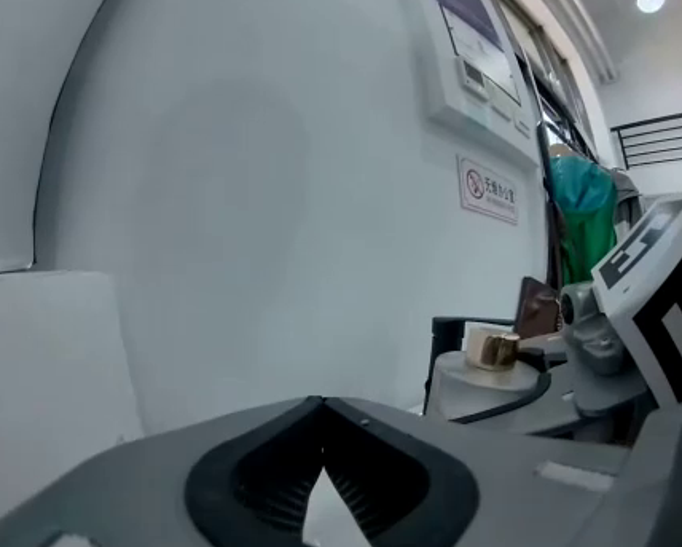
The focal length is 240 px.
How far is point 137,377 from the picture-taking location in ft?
0.661

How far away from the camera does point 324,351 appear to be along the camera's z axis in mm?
314

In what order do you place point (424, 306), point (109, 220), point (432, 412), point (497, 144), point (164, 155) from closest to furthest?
point (432, 412) < point (109, 220) < point (164, 155) < point (424, 306) < point (497, 144)

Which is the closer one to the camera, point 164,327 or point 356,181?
point 164,327

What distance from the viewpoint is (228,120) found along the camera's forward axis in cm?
25.0

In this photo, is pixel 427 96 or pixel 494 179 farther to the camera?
pixel 494 179

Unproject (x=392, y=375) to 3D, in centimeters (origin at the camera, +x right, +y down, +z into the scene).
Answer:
(8.6, 16.5, 37.1)

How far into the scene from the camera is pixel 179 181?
226 millimetres

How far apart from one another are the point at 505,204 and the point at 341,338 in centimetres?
52.5

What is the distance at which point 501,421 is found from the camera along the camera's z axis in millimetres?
95

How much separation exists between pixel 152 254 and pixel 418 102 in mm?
501

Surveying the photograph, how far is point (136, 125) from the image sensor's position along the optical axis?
0.197 m

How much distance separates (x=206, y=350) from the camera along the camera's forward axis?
0.795 feet

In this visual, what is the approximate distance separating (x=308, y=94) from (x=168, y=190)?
23.2 cm

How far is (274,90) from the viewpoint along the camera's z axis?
276 millimetres

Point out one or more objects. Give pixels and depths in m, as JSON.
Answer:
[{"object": "bottle", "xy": [494, 350], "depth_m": 0.121}]

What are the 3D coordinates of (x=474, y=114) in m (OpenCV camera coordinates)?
(0.276, -0.324, 0.416)

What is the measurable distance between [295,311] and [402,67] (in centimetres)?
49.1
